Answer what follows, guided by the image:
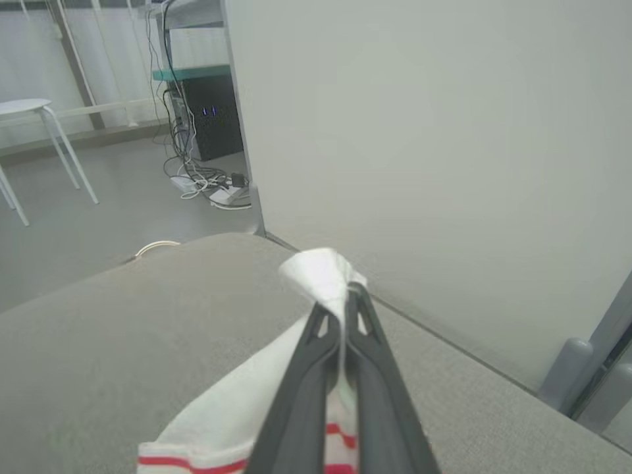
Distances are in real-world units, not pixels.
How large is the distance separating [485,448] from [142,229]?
149.4 cm

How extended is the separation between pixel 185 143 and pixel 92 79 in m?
1.079

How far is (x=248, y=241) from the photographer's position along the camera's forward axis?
552mm

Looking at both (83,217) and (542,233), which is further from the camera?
(83,217)

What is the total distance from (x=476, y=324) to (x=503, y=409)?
15.15 inches

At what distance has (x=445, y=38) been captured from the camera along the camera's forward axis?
1.615 ft

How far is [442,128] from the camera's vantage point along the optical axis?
541 mm

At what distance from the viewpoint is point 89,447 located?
0.240 meters

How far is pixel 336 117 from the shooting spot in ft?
2.353

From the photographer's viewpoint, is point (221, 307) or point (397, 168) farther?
point (397, 168)

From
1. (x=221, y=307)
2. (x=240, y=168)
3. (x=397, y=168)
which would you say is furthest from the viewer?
(x=240, y=168)

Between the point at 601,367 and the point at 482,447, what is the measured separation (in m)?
0.402

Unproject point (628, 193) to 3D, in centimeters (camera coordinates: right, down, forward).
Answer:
(38.6, -5.5, 37.6)

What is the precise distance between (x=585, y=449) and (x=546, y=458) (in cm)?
4.2

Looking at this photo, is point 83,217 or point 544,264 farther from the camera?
point 83,217

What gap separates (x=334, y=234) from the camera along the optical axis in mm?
872

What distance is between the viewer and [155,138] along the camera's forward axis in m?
2.725

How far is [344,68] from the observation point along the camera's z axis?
656 millimetres

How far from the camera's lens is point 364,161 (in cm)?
69.8

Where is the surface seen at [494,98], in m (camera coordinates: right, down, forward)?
(0.255, -0.198, 0.465)

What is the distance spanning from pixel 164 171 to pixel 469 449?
84.93 inches

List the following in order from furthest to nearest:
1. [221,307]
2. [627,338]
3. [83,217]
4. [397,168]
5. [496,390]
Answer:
[83,217] → [397,168] → [627,338] → [221,307] → [496,390]

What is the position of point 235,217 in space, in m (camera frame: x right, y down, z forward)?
(-0.359, -0.083, 1.492)
